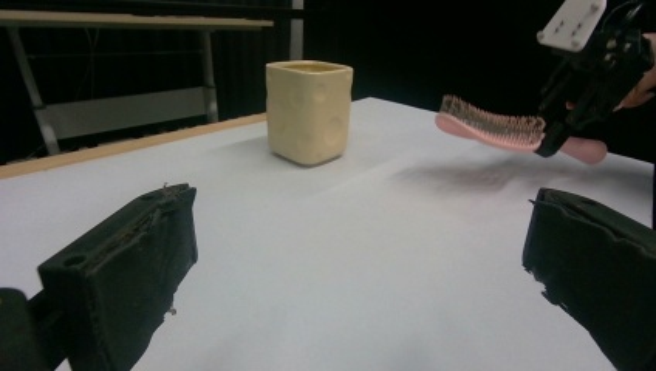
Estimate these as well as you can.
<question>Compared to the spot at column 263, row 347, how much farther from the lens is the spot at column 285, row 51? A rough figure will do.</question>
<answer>~232 cm.</answer>
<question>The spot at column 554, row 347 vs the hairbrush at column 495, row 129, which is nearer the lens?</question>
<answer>The spot at column 554, row 347.</answer>
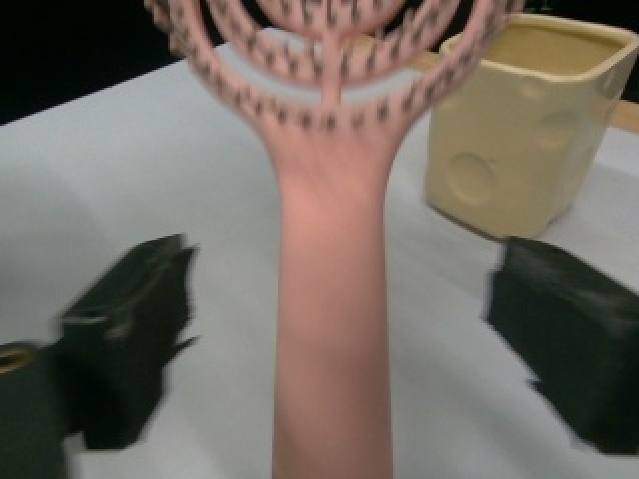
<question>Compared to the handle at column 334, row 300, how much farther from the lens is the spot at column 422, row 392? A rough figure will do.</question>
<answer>~11 cm.</answer>
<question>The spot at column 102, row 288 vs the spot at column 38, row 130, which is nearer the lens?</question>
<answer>The spot at column 102, row 288.</answer>
